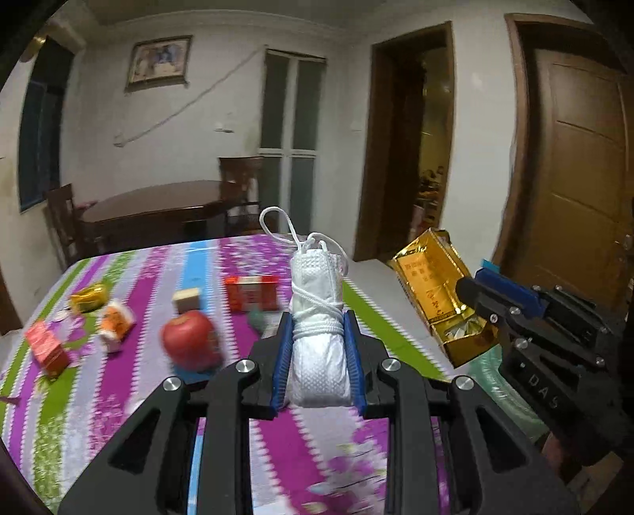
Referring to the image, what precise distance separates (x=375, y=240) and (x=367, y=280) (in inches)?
20.33

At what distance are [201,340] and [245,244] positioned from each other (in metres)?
0.430

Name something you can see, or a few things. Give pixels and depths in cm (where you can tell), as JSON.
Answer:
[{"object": "red apple", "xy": [191, 342], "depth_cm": 22.7}, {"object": "rolled white face mask", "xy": [319, 329], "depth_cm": 9.8}, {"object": "red box", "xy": [251, 292], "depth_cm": 36.0}, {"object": "gold cigarette box", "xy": [440, 293], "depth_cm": 15.5}, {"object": "orange-and-white packet", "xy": [115, 325], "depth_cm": 24.9}, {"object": "red carton", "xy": [46, 347]}]

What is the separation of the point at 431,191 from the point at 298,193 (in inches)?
62.32

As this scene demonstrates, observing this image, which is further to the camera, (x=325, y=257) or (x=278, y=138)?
(x=278, y=138)

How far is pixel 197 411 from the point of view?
2.35 inches

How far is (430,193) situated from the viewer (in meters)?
2.656

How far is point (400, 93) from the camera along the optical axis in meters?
1.842

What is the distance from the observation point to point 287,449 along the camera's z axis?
6.92 inches

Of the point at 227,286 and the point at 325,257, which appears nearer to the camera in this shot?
the point at 325,257

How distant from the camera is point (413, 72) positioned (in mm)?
1807

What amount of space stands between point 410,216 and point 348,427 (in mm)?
2642

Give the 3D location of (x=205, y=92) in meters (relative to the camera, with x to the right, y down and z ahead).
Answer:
(-0.990, -1.487, 1.568)

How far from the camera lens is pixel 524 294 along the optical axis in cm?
10.8

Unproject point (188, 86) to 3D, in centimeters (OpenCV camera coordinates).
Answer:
(-112.6, -153.0, 146.3)

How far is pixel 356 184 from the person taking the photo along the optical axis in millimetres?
2132

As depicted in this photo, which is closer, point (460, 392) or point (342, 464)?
point (460, 392)

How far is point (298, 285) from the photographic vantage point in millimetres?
111
